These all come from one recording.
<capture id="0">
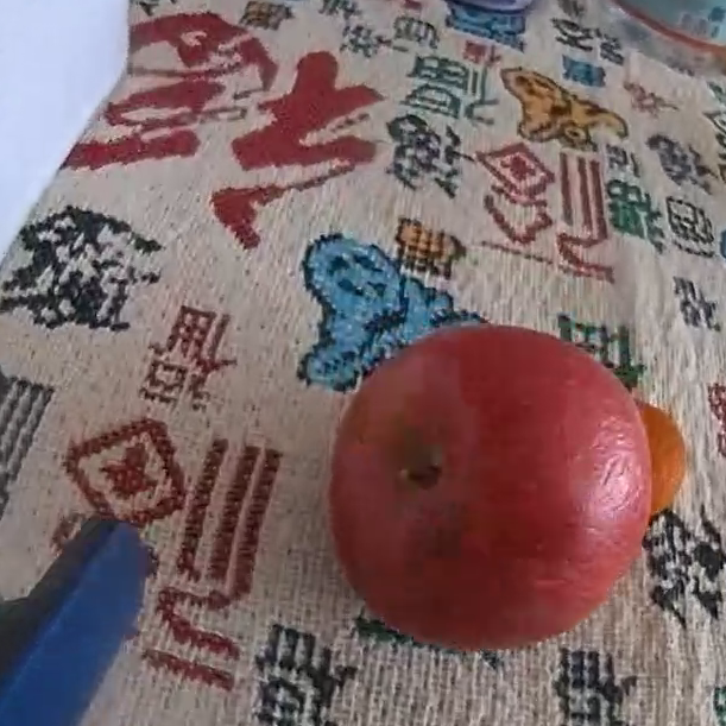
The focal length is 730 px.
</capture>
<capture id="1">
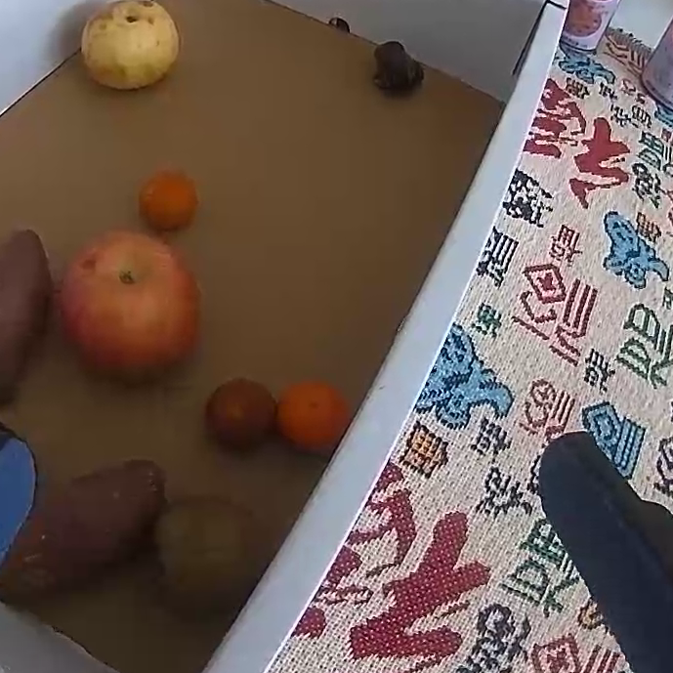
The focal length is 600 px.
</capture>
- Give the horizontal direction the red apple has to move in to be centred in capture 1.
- Right
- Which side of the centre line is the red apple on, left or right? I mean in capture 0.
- Right
